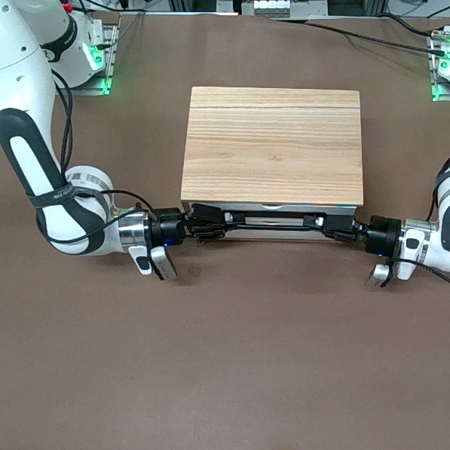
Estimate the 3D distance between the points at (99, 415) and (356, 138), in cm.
76.7
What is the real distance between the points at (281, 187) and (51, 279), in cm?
56.9
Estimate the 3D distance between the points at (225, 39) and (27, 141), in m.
0.764
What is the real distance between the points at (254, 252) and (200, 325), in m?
0.206
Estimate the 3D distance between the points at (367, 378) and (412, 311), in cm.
17.9
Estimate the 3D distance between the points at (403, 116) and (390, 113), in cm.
3.5
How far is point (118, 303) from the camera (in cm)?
108.8
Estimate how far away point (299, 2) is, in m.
2.229
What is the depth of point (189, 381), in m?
1.031
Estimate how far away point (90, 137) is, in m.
1.227
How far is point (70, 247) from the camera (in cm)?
81.1
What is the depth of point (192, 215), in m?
0.928
